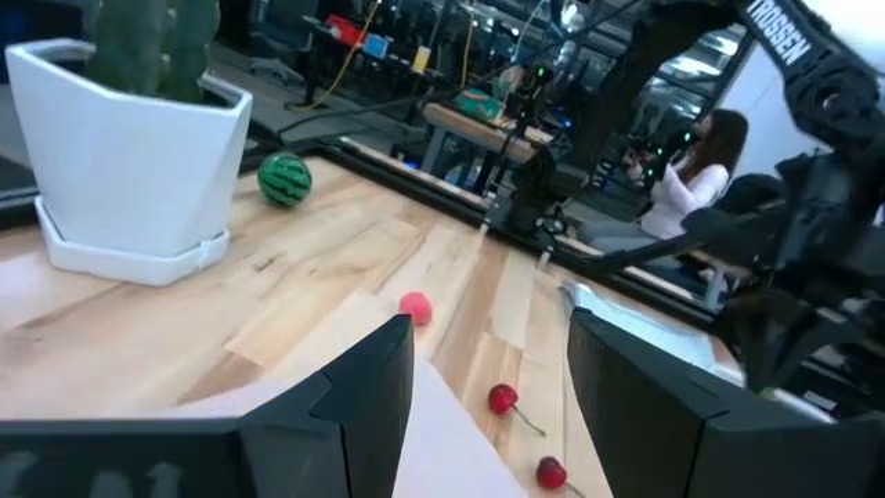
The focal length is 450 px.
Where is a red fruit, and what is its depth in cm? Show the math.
Position in the image: (412, 303)
Endpoints: (404, 296), (429, 320)
Size in the image = sqrt((429 - 404)^2 + (320 - 296)^2) = 35 px
Actual size ≈ 3.3 cm
Distance = focal length * actual size / size in the image = 450 * 3.3 / 35 = 42.4 cm
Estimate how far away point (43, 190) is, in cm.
30.9
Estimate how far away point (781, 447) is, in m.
0.046
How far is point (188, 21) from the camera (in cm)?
30.1
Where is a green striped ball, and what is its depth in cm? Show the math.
Position in the image: (284, 173)
Endpoints: (270, 157), (300, 202)
Size in the image = sqrt((300 - 270)^2 + (202 - 157)^2) = 54 px
Actual size ≈ 6.1 cm
Distance = focal length * actual size / size in the image = 450 * 6.1 / 54 = 50.8 cm
